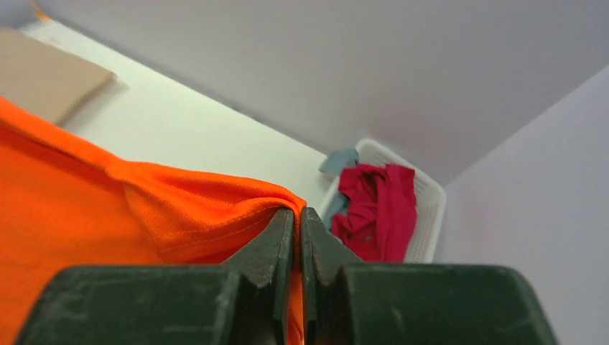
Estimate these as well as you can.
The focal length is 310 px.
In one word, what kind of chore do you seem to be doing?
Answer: Laundry
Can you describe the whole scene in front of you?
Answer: My dark gripper is pinching a large piece of bright orange fabric that stretches off to the left. Beyond it is a white surface with a white basket holding red and grey-blue cloth, and a blurry tan item sits at the upper left. Plain pale grey surfaces fill the background and the right side.
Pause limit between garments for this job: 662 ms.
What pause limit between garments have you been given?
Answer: The pause limit between garments is 662 ms.
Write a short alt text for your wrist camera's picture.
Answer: A dark gripper holds bright orange fabric above a white surface, near a white basket with red cloth in it.
Depth check: which is nearer the camera, pixel column 222, row 106 or the crimson shirt near column 377, row 208?
Answer: the crimson shirt near column 377, row 208
